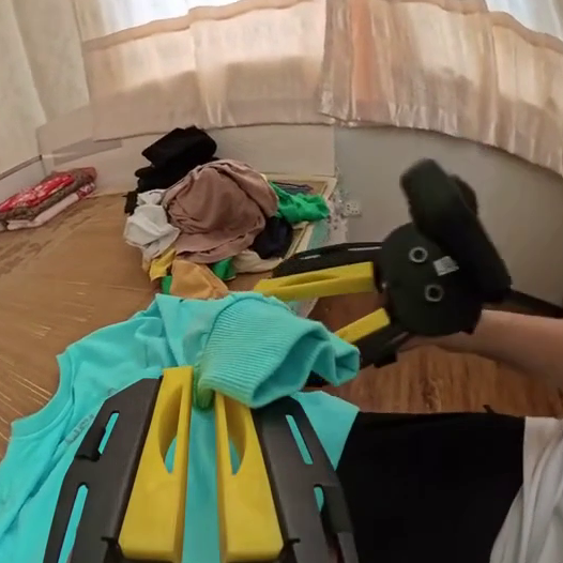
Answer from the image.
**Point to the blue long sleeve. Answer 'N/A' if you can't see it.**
x=31, y=490

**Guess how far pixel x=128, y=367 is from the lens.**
Approx. 17.4in.

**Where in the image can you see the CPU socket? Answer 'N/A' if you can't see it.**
N/A

